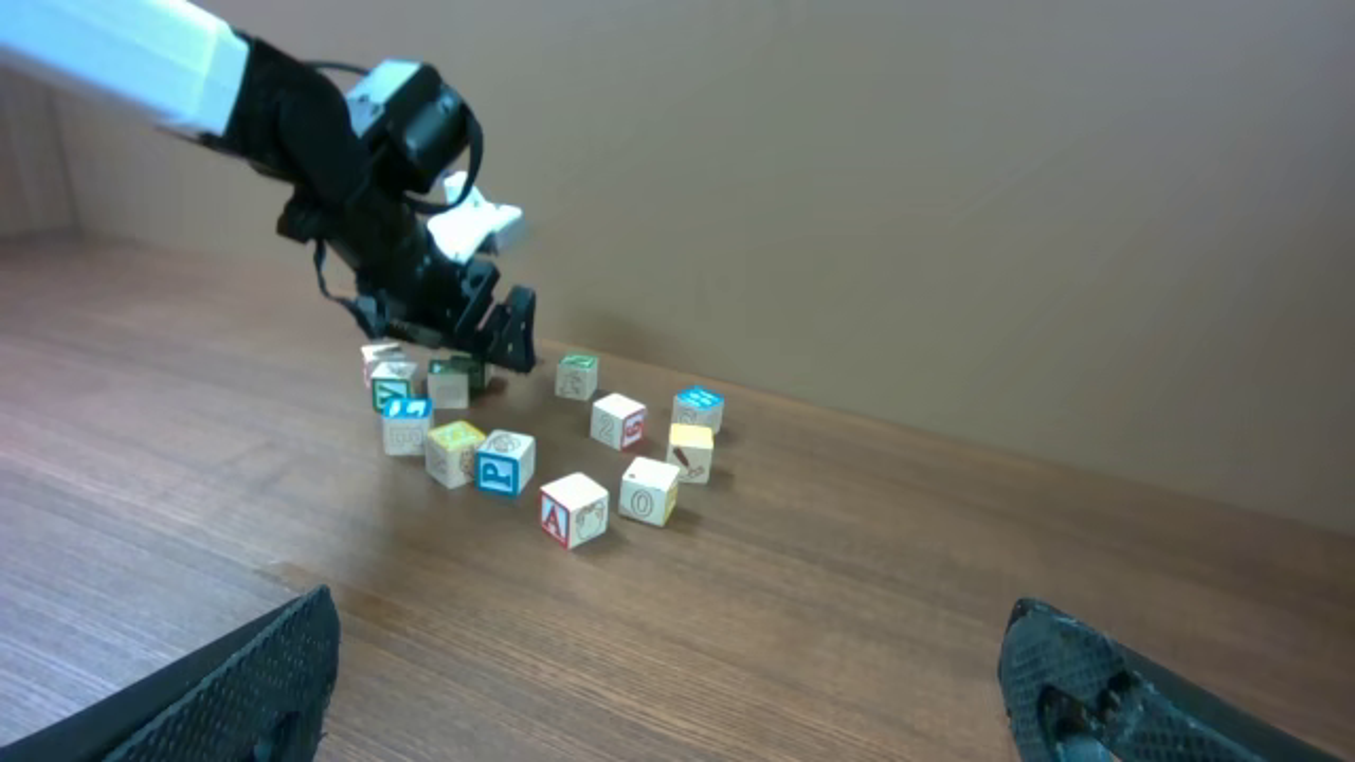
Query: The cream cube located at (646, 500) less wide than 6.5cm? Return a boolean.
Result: True
